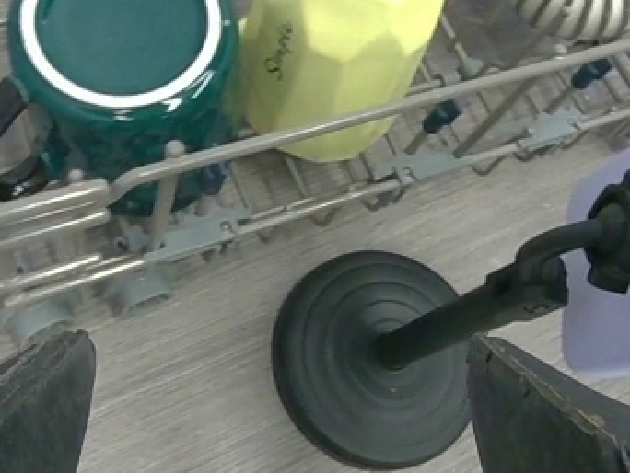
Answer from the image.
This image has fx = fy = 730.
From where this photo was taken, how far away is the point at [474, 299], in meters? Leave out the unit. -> 0.270
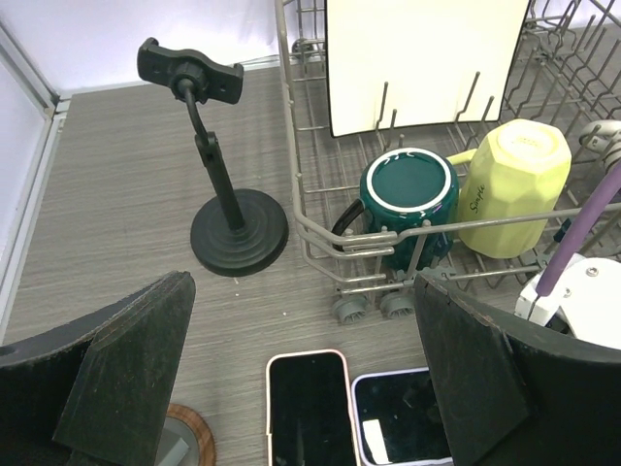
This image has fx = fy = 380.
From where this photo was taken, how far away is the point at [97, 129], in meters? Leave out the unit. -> 0.547
